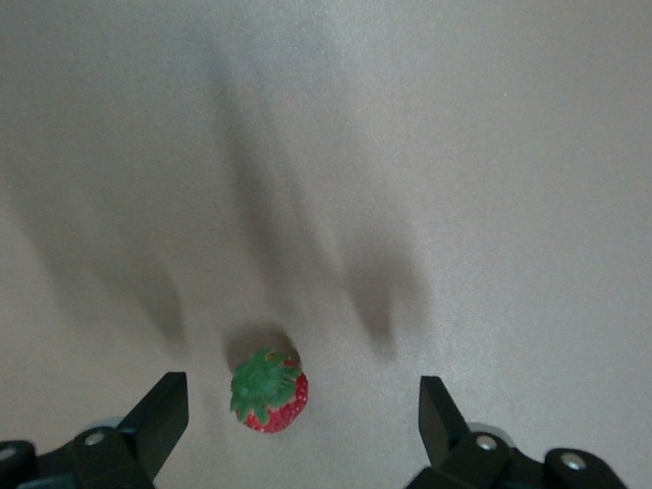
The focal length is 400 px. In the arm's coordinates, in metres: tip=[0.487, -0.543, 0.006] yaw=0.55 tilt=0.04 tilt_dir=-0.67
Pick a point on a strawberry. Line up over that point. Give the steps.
Strawberry: at (268, 384)
Going straight down, the gripper lands at: (304, 398)
Offset right in the picture ≈ -0.013 m
Offset up in the picture ≈ 0.011 m
Picture right, in the arm's axes = (cos(yaw), sin(yaw)) = (cos(0.55), sin(0.55)) = (0.853, 0.523)
Picture up, in the arm's axes = (-sin(yaw), cos(yaw)) = (-0.523, 0.853)
Move = offset right × picture right + offset up × picture up = -0.013 × (0.853, 0.523) + 0.011 × (-0.523, 0.853) = (-0.017, 0.003) m
Goal = tip + move = (0.487, -0.543) + (-0.017, 0.003) = (0.470, -0.540) m
Length of the move = √((-0.017)² + 0.003²) = 0.017 m
Lined up before the move (within 0.02 m)? 0.017 < 0.02, so yes
